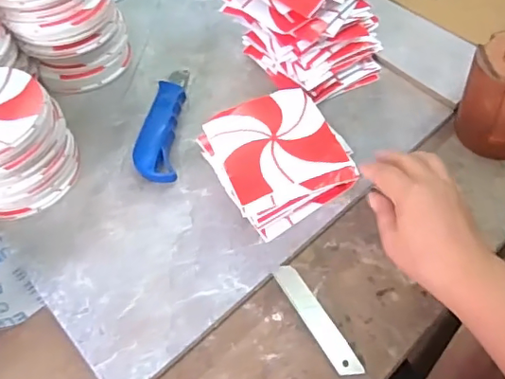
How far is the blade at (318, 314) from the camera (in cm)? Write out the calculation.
Opposite edges: (281, 266), (354, 375)
Physical size parallel to the image plane ≈ 10.4 cm
Size in the image = √((354 - 281)² + (375 - 266)²) = 131 px
Focal length ≈ 540 px
Depth = focal length · physical size / size in the image = 540 · 10.4 / 131 = 42.9 cm
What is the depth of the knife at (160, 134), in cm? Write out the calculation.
Opposite edges: (174, 72), (160, 184)
Physical size parallel to the image plane ≈ 11.1 cm
Size in the image = √((174 - 160)² + (184 - 72)²) = 113 px
Depth = focal length · physical size / size in the image = 540 · 11.1 / 113 = 53.0 cm
